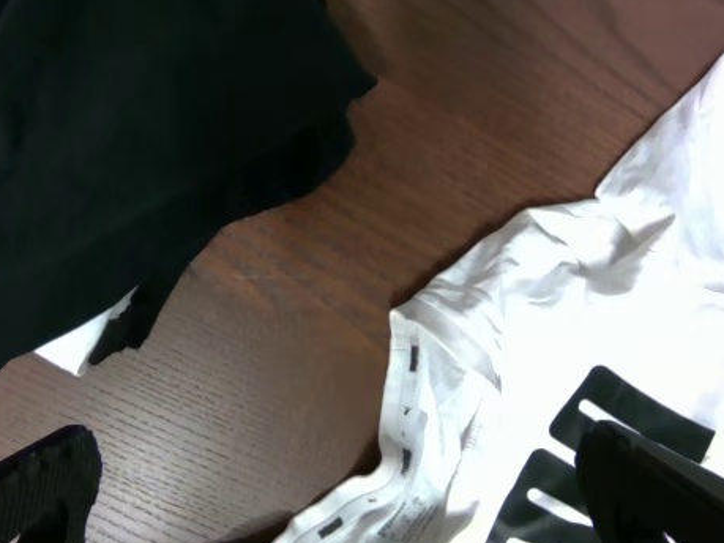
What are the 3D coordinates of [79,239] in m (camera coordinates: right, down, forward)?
(-0.100, -0.011, 0.176)

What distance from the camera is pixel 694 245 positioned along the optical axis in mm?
309

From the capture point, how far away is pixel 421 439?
27.8cm

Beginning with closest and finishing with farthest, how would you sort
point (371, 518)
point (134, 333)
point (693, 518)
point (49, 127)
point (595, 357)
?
point (693, 518) → point (49, 127) → point (134, 333) → point (371, 518) → point (595, 357)

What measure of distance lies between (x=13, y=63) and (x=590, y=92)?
0.948ft

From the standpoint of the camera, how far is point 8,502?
0.068 m

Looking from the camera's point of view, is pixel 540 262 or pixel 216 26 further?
pixel 540 262

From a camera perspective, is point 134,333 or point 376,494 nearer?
point 134,333

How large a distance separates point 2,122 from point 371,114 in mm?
173

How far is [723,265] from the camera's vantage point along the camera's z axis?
0.312 meters

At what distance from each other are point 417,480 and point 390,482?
0.015 meters

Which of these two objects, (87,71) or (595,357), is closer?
(87,71)

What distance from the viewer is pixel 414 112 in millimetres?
285

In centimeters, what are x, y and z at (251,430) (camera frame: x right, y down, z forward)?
(-5.8, 8.4, 26.9)

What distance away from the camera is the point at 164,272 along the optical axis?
0.813 ft

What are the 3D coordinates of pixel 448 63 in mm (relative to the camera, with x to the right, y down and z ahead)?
(48, -116, 288)

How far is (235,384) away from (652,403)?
0.239 m

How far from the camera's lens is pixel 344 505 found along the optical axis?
273mm

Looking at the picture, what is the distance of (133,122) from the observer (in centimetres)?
18.0

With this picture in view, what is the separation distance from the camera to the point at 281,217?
0.891 ft

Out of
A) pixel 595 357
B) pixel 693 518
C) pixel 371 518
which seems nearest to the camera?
pixel 693 518

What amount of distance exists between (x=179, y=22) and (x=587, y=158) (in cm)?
23.2

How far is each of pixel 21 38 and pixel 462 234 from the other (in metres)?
0.220
